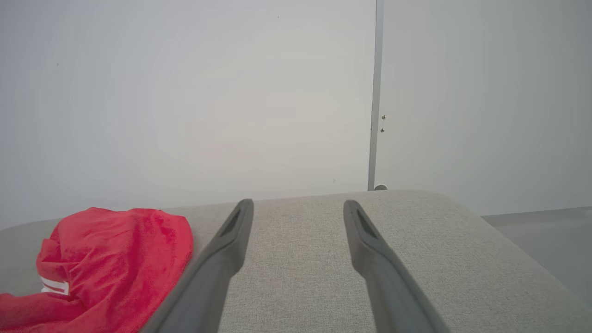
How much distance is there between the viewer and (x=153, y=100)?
0.57m

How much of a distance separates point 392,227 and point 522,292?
17.2cm

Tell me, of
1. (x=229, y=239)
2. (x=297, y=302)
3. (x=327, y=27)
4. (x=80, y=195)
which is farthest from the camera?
(x=80, y=195)

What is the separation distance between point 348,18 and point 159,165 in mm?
614

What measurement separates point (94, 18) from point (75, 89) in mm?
176

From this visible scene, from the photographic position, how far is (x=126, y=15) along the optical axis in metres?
0.50

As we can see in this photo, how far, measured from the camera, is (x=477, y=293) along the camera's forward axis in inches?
10.36

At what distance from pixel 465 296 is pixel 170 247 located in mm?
387

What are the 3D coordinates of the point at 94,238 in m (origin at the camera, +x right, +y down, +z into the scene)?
(-0.252, 0.092, 0.280)

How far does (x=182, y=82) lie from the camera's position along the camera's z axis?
558 mm

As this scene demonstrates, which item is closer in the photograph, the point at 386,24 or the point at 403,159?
the point at 386,24

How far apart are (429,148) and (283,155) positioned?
43.4cm

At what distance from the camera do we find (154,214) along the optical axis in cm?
38.5

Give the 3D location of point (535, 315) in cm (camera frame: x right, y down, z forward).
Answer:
(26.5, 16.5, 23.4)

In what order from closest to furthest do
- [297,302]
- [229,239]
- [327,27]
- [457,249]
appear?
1. [229,239]
2. [297,302]
3. [457,249]
4. [327,27]

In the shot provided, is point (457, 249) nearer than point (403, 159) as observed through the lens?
Yes

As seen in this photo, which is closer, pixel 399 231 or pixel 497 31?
pixel 399 231

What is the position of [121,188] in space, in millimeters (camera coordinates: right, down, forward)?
(-494, 63, 648)

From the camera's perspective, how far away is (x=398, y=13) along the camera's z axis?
53.9 centimetres

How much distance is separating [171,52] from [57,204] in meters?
0.58

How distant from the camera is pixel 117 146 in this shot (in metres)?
0.60

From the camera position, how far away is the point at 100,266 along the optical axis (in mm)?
253

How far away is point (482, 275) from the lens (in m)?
0.29
